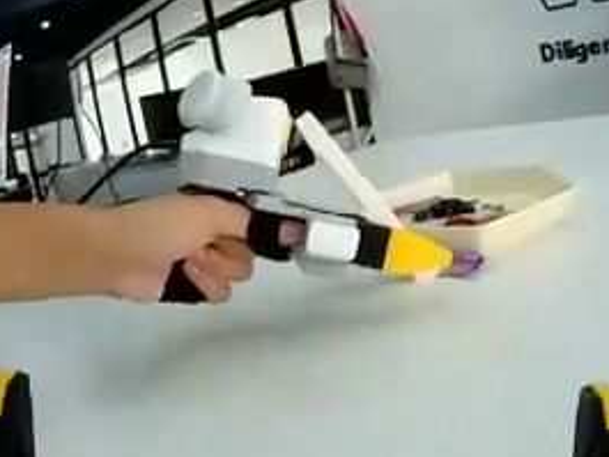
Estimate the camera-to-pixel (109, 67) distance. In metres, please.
5.0 metres
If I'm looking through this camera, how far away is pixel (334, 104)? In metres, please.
3.0 metres
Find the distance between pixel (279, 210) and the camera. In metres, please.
0.3 metres
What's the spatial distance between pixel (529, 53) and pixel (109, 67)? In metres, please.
4.5 metres
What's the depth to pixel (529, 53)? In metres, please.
2.3 metres
